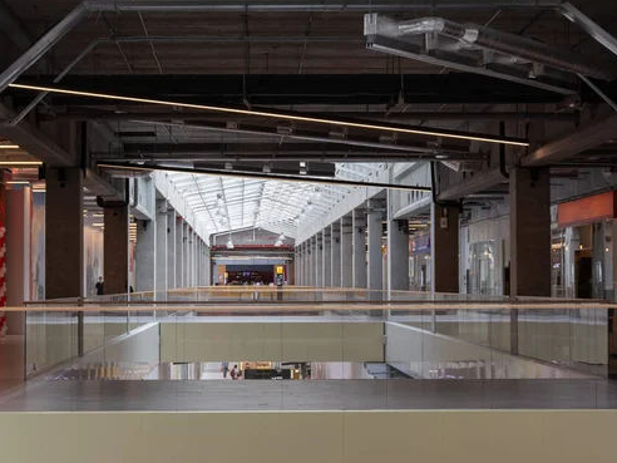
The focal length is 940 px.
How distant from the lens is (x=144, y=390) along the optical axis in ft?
34.4

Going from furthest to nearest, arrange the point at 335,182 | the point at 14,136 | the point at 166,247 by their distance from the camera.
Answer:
the point at 166,247
the point at 335,182
the point at 14,136

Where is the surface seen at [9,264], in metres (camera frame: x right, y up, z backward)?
(-7.72, -0.84, -24.32)

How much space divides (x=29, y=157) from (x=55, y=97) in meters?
5.50

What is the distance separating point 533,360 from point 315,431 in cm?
425

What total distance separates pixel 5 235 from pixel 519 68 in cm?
1633

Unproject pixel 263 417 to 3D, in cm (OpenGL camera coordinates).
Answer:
(-47, -195, -987)

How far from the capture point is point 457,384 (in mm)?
10614

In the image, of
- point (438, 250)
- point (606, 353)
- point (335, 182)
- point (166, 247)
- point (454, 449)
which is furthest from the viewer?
point (166, 247)

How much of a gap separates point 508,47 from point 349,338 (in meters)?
6.31

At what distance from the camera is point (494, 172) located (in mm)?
21486

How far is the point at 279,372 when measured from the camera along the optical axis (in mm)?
10653

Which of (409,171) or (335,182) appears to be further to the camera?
(409,171)

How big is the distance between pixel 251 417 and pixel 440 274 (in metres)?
19.8

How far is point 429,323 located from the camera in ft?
51.4

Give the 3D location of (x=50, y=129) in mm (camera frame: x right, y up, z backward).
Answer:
(-4939, 1948, -18020)

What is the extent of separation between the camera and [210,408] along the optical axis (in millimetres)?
9987

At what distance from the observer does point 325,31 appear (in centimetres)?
1546

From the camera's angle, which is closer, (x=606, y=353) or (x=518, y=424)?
(x=518, y=424)

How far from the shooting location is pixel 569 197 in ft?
88.8

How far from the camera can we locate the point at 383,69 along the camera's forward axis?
18.2m

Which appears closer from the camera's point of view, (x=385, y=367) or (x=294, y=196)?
(x=385, y=367)

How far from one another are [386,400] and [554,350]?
401 centimetres
